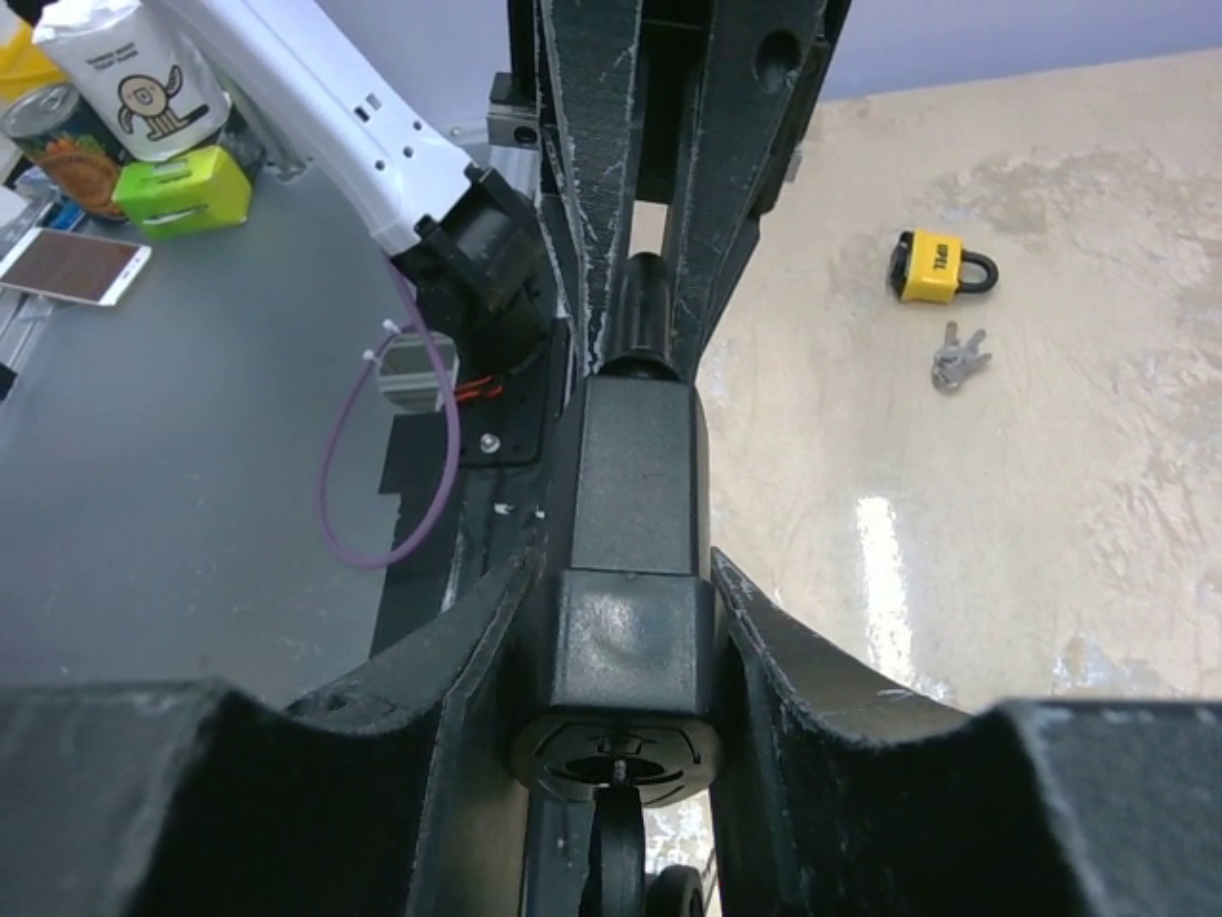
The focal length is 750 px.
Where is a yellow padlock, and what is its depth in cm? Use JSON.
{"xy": [927, 258], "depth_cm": 51.5}
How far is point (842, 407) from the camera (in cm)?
50.5
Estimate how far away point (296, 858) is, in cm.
4.6
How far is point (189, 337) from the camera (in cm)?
64.9
